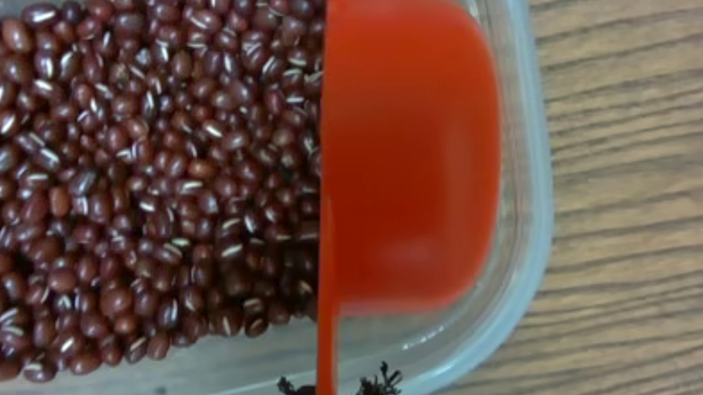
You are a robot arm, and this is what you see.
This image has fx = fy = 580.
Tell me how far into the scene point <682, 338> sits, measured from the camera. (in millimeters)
approx. 214 mm

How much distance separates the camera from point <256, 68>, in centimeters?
approx. 15.4 cm

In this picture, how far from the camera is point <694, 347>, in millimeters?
approx. 216 mm

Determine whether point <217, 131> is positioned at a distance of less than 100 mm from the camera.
nope

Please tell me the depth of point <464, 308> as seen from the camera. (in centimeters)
approx. 19.9 cm

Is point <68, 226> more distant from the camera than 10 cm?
yep

